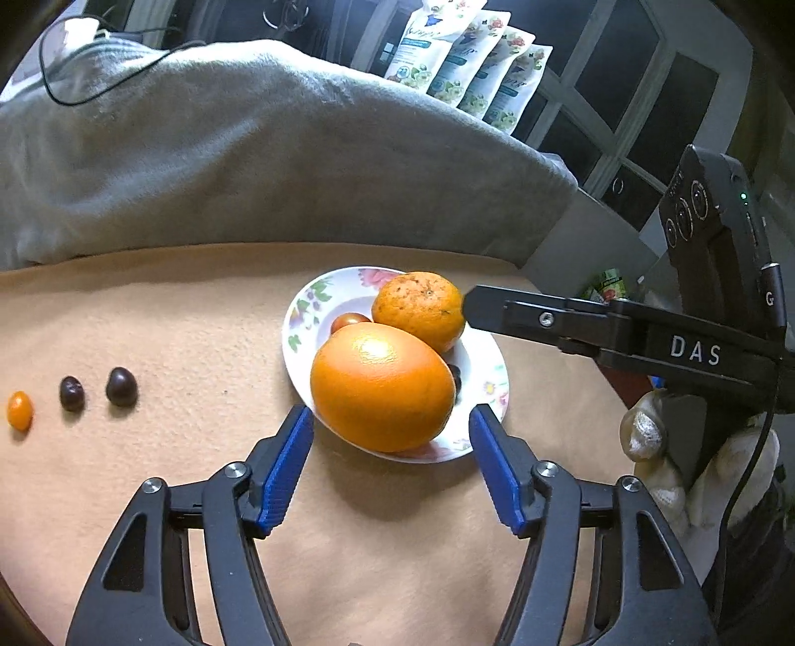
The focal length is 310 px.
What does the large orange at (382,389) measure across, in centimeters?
7.2 centimeters
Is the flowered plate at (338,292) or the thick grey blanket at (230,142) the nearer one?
the thick grey blanket
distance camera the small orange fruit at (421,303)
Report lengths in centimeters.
22.3 centimeters
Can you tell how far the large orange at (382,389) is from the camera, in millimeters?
132 millimeters
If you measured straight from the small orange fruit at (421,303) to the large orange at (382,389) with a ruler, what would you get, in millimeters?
105 millimeters
